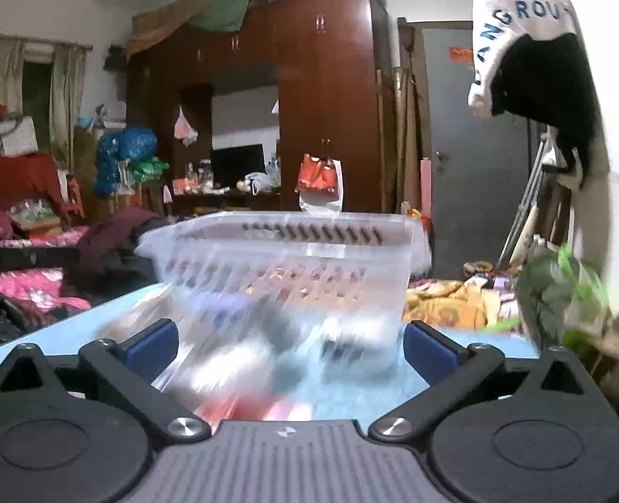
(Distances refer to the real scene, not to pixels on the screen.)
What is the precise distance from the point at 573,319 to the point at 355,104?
6.727ft

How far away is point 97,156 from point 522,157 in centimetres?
374.2

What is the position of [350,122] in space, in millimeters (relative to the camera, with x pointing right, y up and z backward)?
(286, 883, -2325)

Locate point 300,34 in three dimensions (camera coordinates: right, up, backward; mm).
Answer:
(-51, 1613, -2290)

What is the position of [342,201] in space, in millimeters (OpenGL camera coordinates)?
(229, 350, -2464)

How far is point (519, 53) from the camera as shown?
0.86 metres

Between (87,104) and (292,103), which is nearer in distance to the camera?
(292,103)

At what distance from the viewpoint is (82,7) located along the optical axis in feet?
8.89

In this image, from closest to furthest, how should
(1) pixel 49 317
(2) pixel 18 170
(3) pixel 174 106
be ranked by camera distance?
(1) pixel 49 317, (2) pixel 18 170, (3) pixel 174 106

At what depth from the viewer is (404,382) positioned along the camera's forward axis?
301 mm

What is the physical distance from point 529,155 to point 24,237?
12.778 feet

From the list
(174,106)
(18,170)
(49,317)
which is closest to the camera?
(49,317)

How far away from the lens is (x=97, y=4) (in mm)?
2850

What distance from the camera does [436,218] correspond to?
8.231ft

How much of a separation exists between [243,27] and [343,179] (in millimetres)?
1539

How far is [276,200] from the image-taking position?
2719mm

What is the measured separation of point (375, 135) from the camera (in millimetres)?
2273

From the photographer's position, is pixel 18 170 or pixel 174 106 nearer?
pixel 18 170

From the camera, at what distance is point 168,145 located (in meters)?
3.06

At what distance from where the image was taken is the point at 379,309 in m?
0.29

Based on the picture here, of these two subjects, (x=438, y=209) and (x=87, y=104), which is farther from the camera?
(x=87, y=104)

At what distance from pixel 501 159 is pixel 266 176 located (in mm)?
1832

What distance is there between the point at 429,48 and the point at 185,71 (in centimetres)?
212.0
